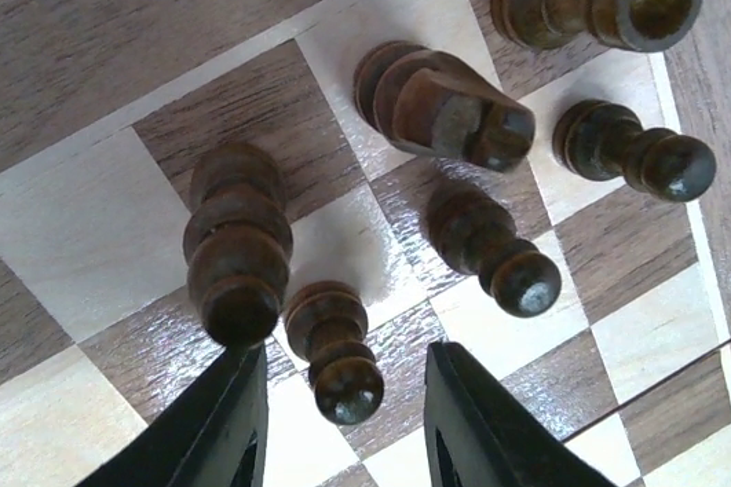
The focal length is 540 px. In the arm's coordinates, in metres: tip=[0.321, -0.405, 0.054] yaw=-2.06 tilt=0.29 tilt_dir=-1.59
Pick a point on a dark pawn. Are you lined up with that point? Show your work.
Dark pawn: pixel (329, 336)
Going straight down, the gripper lands at: (348, 374)
Error right in the picture ≈ -0.003 m
Error up in the picture ≈ 0.008 m
Picture right, in the arm's axes = (cos(yaw), sin(yaw)) = (cos(-2.06), sin(-2.06)) = (-0.470, -0.883)
Picture up, in the arm's axes = (-sin(yaw), cos(yaw)) = (0.883, -0.470)
Move = error right × picture right + error up × picture up = -0.003 × (-0.470, -0.883) + 0.008 × (0.883, -0.470) = (0.008, -0.001) m
New position = tip + move = (0.321, -0.405) + (0.008, -0.001) = (0.329, -0.406) m
Length of the move = √(0.008² + (-0.001)²) = 0.008 m
Lined up (within 0.02 m)? 0.008 < 0.02, so yes
